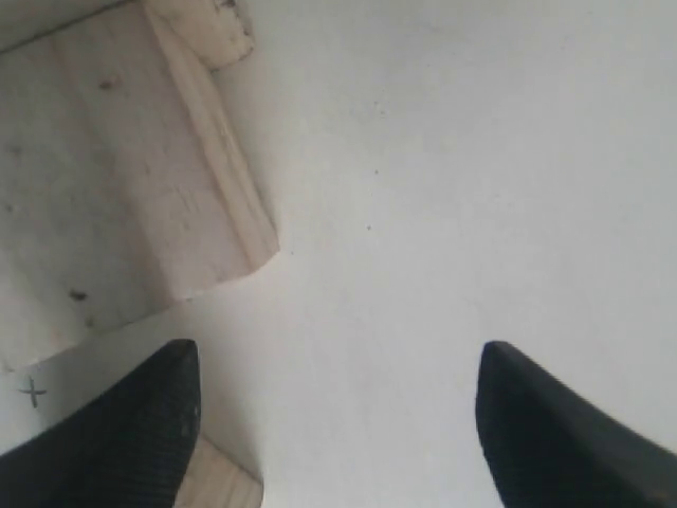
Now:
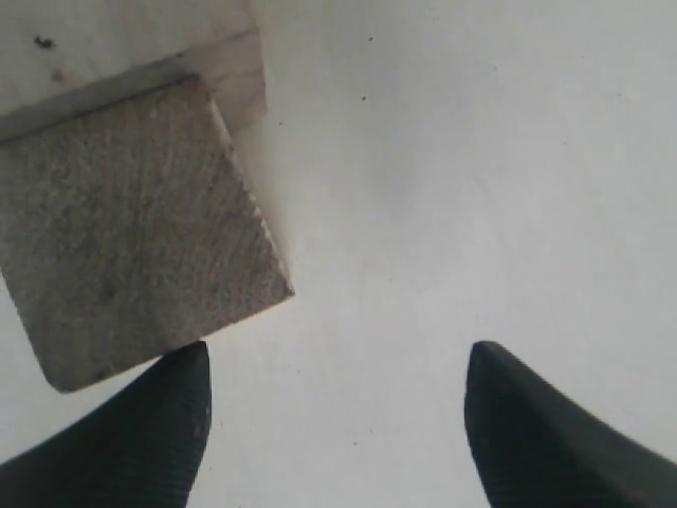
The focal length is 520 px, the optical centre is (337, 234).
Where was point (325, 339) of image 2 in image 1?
[334, 445]
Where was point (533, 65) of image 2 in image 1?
[532, 195]
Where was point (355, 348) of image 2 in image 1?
[362, 453]
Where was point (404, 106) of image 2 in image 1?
[407, 237]
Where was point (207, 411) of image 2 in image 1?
on the gripper
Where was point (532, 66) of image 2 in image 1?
[531, 196]
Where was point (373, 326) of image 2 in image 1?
[378, 434]
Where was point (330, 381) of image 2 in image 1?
[339, 481]
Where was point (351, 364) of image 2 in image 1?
[358, 467]
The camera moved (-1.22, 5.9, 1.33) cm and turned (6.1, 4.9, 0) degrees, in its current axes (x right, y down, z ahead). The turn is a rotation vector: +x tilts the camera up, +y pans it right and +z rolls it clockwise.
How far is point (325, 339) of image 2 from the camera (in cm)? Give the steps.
Match in image 1: (334, 445)
Lens distortion: small
With the camera's turn undone = (334, 445) rotated by (-6.1, -4.9, 0) degrees = (288, 514)
Shift in y = 514 - 339 = 175 px
Pixels from centre = 514 - 234 = 280 px
Depth = (focal length * move down - pixels from centre * move ahead) / shift = (520 * 5.9 - 280 * 1.33) / 175 = (3068 - 372.4) / 175 = 2695.6 / 175 = 15.4 cm
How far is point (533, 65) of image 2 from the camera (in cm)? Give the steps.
Match in image 1: (532, 195)
Lens distortion: small
With the camera's turn undone = (532, 195) rotated by (-6.1, -4.9, 0) degrees = (482, 251)
Shift in y = 251 - 65 = 186 px
Pixels from centre = 251 - 234 = 17 px
Depth = (focal length * move down - pixels from centre * move ahead) / shift = (520 * 5.9 - 17 * 1.33) / 186 = (3068 - 22.61) / 186 = 3045.39 / 186 = 16.4 cm
